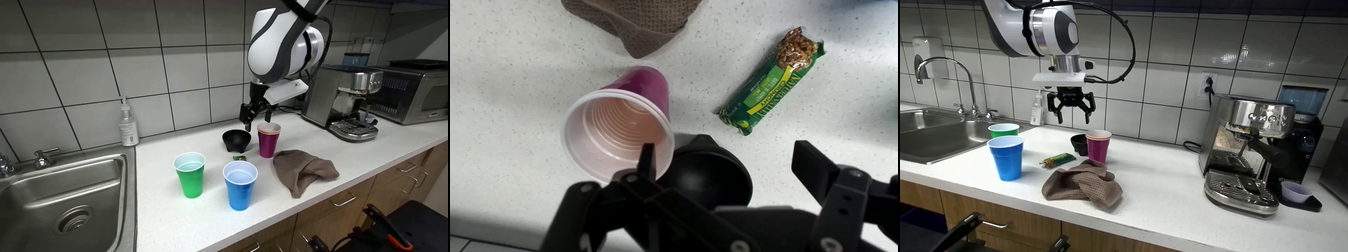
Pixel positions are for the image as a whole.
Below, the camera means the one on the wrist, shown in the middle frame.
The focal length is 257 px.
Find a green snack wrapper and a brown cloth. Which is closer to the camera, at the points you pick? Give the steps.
Green snack wrapper: pixel (769, 83), depth ≈ 27.5 cm
Brown cloth: pixel (639, 22), depth ≈ 23.9 cm
Compare the depths: 23.9 < 27.5
Closer: brown cloth
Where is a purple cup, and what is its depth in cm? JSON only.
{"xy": [618, 129], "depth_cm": 25.5}
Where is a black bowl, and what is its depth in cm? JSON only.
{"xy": [707, 175], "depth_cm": 34.1}
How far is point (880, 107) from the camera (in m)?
0.305
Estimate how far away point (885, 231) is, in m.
0.115
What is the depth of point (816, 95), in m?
0.305
